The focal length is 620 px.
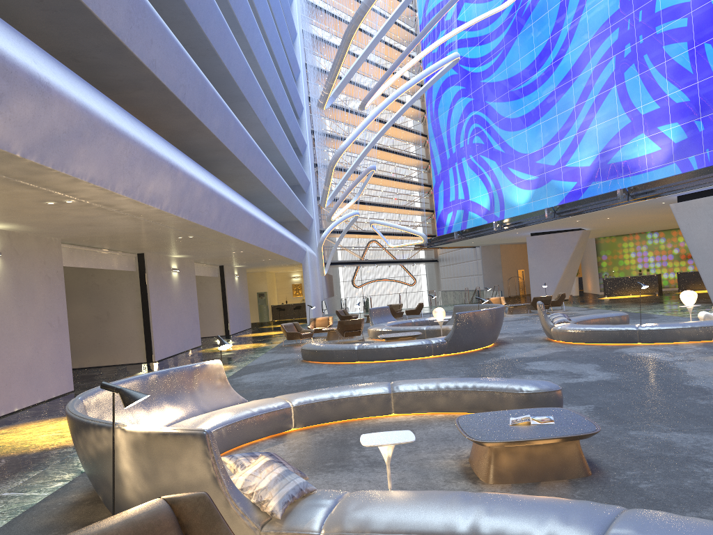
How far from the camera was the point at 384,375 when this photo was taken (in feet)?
39.7

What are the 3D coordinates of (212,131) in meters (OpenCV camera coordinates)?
(-3.64, -3.96, 15.53)

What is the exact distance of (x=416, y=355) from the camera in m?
14.2

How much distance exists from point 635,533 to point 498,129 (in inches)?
1369

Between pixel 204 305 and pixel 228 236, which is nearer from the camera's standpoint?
pixel 228 236

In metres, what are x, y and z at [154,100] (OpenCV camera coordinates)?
(-4.92, -4.57, 15.02)

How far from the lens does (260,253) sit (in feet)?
79.6

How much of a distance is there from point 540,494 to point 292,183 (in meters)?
38.4

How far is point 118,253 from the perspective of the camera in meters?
17.8

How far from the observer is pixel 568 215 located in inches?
1128

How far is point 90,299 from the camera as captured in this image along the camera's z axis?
63.5ft

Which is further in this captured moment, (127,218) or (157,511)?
(127,218)

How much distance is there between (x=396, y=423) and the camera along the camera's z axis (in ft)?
25.7

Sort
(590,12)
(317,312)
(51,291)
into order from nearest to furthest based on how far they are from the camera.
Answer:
(51,291)
(590,12)
(317,312)

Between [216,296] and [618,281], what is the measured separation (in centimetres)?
2268

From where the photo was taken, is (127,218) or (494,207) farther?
(494,207)

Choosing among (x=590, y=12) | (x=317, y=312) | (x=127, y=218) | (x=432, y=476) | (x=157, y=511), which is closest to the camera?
(x=157, y=511)

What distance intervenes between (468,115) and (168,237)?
27713mm

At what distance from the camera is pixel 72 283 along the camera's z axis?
1935 cm

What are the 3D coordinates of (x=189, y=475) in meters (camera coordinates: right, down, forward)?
(-1.02, 1.14, 3.78)

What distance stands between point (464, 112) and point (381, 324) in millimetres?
22748

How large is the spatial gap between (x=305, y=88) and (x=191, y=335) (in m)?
27.6

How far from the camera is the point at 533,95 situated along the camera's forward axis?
32056mm
